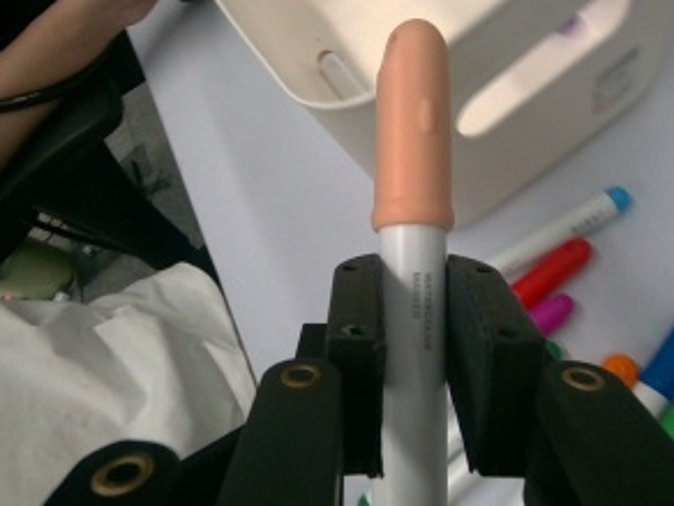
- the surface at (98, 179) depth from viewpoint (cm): 54.8
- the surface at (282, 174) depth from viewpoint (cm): 38.6
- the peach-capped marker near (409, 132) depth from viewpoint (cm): 10.8
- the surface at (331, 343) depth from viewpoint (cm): 7.8
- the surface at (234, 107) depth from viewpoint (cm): 43.7
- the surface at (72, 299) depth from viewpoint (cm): 154.3
